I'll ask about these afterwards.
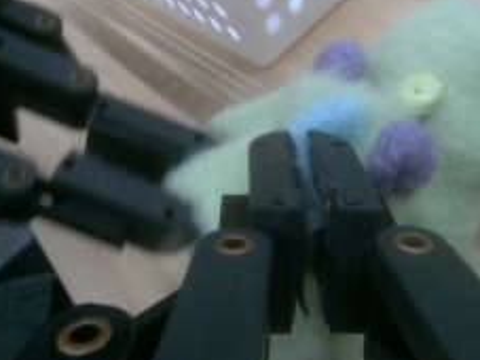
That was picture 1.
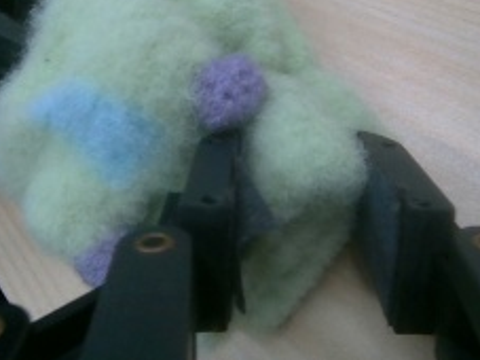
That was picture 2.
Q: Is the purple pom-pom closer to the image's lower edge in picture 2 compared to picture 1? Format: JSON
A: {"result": "no"}
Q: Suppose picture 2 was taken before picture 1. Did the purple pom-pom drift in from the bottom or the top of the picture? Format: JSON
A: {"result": "the top"}
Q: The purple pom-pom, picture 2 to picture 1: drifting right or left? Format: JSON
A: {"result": "right"}
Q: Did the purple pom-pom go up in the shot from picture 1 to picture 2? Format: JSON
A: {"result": "yes"}
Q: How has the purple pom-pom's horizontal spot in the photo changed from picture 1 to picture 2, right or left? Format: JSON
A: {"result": "left"}
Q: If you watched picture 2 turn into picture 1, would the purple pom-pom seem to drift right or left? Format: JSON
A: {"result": "right"}
